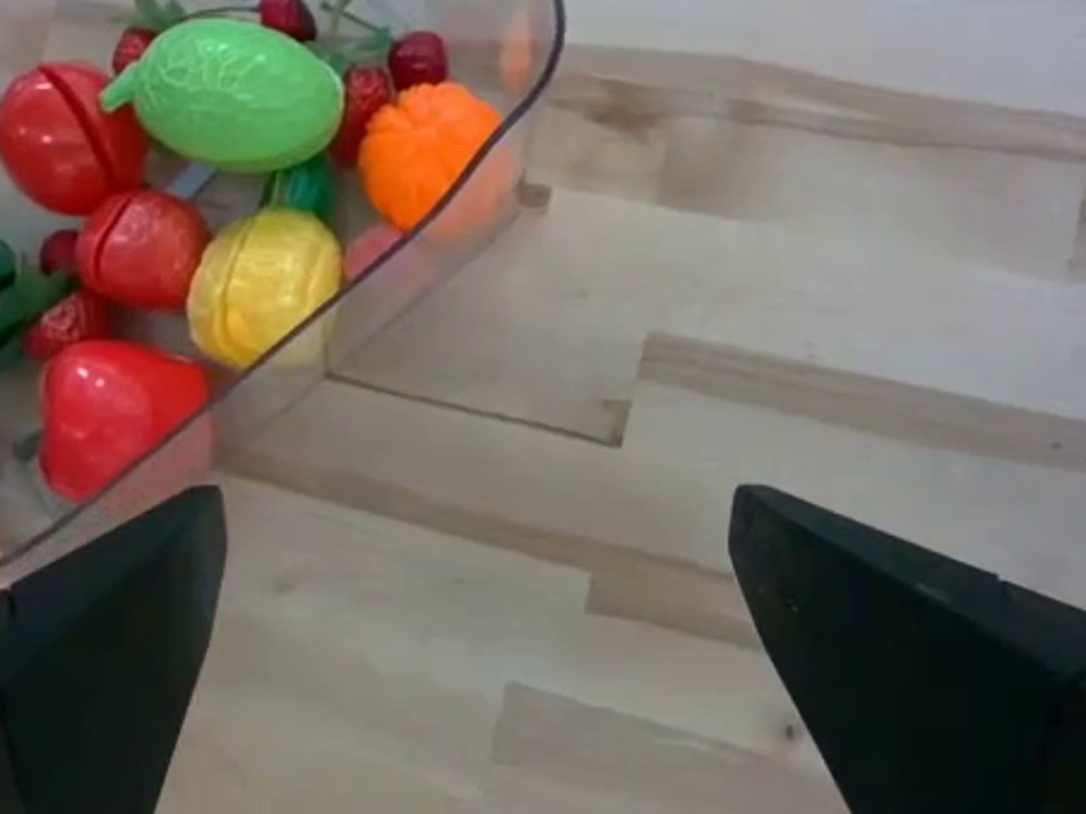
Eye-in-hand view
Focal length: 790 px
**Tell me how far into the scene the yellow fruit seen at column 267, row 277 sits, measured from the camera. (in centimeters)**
roughly 25.4cm

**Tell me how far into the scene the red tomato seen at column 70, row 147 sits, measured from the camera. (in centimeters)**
roughly 26.8cm

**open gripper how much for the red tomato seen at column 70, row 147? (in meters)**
roughly 0.045m

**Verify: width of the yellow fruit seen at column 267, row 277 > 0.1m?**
nope

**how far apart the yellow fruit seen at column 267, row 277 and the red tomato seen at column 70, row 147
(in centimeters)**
roughly 8.7cm

